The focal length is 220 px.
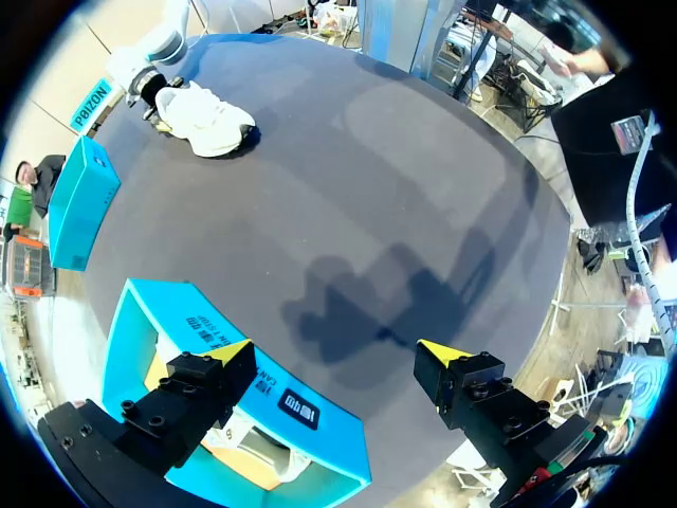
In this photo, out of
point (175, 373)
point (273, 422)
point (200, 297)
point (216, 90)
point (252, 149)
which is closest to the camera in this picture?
point (175, 373)

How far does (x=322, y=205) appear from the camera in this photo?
1.101 ft

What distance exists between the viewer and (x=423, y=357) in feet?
0.320

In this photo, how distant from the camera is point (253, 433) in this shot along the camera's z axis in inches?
7.49

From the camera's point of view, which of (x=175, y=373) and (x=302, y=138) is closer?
(x=175, y=373)

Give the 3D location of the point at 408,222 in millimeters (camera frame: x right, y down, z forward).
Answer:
(112, -57, 331)

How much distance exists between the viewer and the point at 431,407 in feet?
0.954

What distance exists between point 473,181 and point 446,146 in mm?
83

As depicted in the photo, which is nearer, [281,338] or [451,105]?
[281,338]

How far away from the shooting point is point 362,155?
0.346 meters

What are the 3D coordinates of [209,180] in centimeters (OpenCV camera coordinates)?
(-23.3, -14.6, 34.7)

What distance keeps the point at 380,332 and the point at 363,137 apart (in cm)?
32.6

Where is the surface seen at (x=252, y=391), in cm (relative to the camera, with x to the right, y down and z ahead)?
(-9.3, 14.5, 20.4)

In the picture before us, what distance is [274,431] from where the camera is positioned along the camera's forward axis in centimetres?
16.5

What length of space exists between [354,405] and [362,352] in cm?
9.3

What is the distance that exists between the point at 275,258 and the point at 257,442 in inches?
10.20

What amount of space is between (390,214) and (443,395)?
0.291 meters

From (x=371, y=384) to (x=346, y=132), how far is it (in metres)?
0.420

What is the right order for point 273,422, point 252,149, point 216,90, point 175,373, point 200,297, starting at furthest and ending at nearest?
point 216,90 > point 252,149 > point 200,297 > point 273,422 > point 175,373

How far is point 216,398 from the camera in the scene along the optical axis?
0.065 meters

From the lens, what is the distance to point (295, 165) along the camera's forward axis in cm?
34.6

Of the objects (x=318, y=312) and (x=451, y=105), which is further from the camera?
(x=451, y=105)

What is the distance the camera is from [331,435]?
210mm
